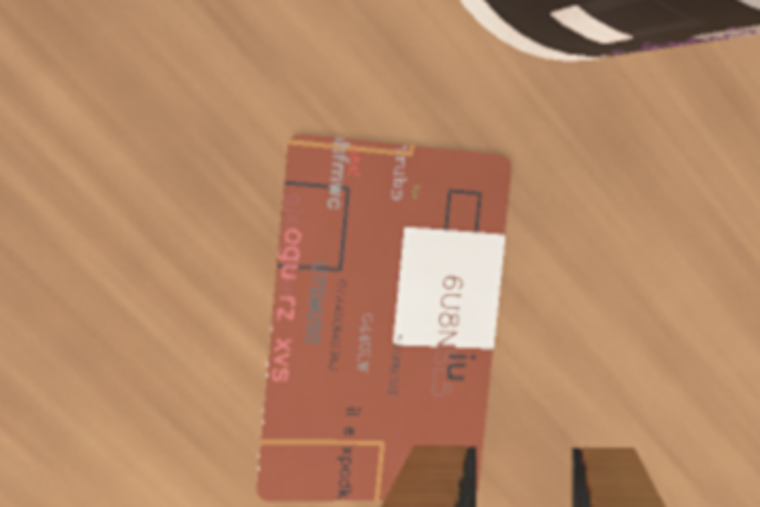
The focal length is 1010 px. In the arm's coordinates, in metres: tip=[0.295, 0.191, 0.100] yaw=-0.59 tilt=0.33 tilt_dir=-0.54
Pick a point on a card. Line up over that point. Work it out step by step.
Card: at (380, 312)
Going straight down, the gripper lands at: (393, 348)
Error right in the picture ≈ -0.003 m
Error up in the picture ≈ 0.010 m
Picture right, in the arm's axes = (cos(yaw), sin(yaw)) = (cos(-0.59), sin(-0.59)) = (0.831, -0.556)
Picture up, in the arm's axes = (-sin(yaw), cos(yaw)) = (0.556, 0.831)
Move = error right * picture right + error up * picture up = -0.003 * (0.831, -0.556) + 0.010 * (0.556, 0.831) = (0.003, 0.010) m
Goal = tip + move = (0.295, 0.191) + (0.003, 0.010) = (0.298, 0.201) m
Distance to move = sqrt(0.003^2 + 0.010^2) = 0.010 m
Lined up before moving (within 0.02 m)? 0.010 < 0.02, so yes
